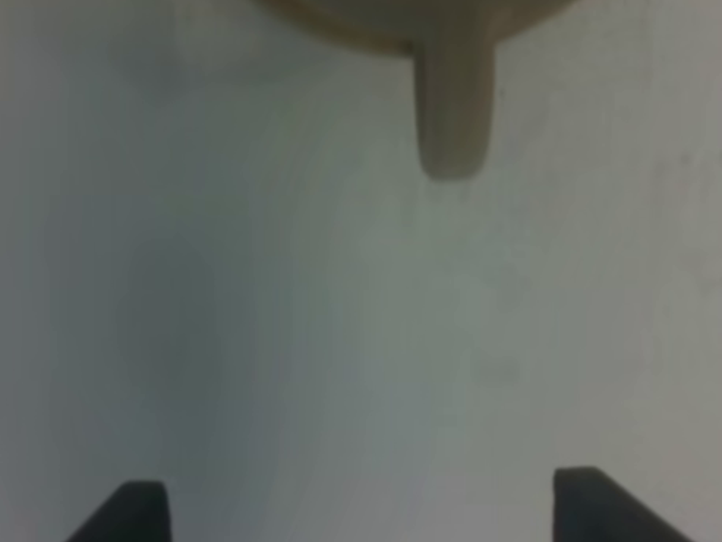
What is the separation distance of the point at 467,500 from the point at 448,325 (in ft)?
0.181

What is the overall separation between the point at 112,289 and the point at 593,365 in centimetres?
12.5

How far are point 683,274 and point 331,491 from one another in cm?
11.0

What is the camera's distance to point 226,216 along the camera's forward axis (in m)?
0.216

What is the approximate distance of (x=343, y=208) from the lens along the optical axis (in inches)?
8.50

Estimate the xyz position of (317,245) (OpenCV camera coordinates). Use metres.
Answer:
(-0.011, -0.006, 0.219)

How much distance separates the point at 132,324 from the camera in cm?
22.6

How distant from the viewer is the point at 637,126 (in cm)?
20.9

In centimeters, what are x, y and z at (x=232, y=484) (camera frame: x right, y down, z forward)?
(-3.6, 5.9, 24.6)

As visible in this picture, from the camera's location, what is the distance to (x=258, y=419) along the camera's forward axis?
0.783 ft

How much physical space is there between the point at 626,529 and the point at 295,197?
13.2cm

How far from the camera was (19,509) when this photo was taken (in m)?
0.245

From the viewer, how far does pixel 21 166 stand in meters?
0.209

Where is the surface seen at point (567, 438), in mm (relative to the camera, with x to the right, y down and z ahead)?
(56, 46, 243)

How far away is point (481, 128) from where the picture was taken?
0.207 metres

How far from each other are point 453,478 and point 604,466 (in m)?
0.042

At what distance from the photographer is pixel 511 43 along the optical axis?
7.89 inches
